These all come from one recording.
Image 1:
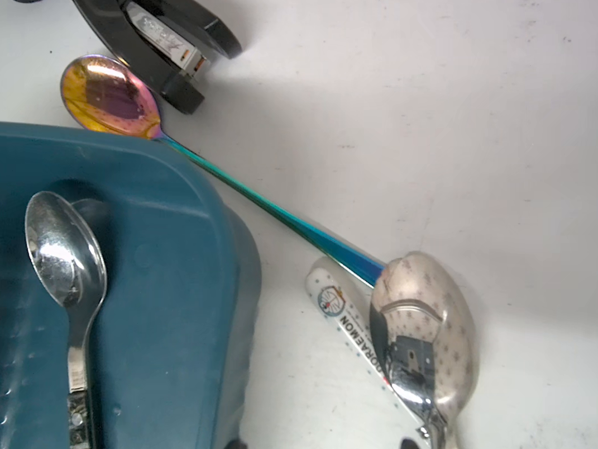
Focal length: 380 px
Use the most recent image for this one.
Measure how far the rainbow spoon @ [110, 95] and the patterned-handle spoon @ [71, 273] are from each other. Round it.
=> roughly 9 cm
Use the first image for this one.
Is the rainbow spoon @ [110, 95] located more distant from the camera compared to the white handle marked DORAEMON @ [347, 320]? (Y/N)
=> Y
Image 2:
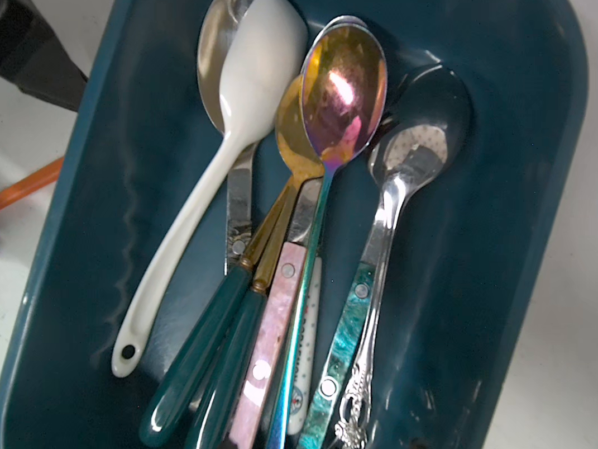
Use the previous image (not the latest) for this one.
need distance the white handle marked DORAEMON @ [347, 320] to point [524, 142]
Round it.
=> About 12 cm, straight-line.
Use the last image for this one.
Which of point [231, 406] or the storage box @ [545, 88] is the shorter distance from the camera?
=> Should be the storage box @ [545, 88].
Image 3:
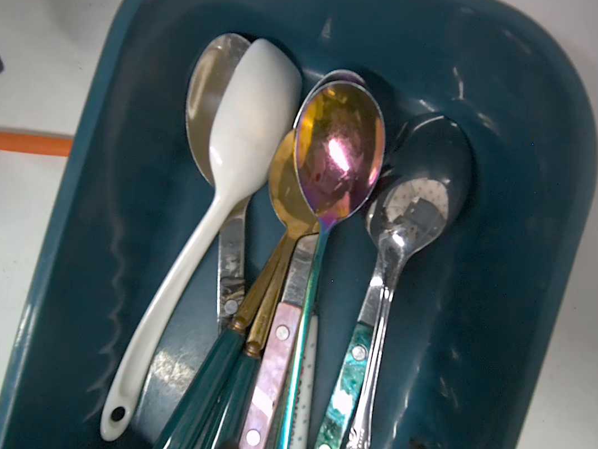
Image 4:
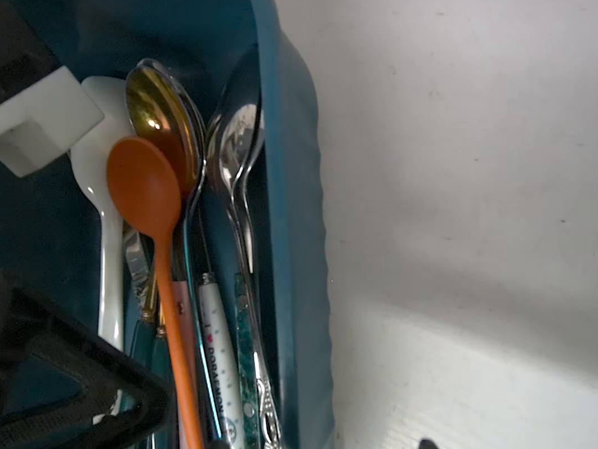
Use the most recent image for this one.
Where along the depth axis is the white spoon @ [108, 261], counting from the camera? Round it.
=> Estimated at 21 cm.
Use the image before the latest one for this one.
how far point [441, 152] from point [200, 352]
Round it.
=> 14 cm
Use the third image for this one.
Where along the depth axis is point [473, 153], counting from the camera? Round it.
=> 17 cm or so.
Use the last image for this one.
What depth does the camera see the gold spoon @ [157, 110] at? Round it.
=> I'd estimate 18 cm.
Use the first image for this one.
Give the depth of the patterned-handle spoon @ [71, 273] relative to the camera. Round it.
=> 20 cm from the camera.
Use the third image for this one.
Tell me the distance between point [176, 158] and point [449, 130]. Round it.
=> Best guess: 12 cm.
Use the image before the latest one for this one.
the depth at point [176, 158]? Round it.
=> About 18 cm.
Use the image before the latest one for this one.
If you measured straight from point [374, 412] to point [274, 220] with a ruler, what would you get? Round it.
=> That's roughly 10 cm.
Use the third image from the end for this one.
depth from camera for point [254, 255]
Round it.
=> It's about 18 cm away.
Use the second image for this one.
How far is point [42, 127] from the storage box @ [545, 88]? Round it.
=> Approximately 23 cm.
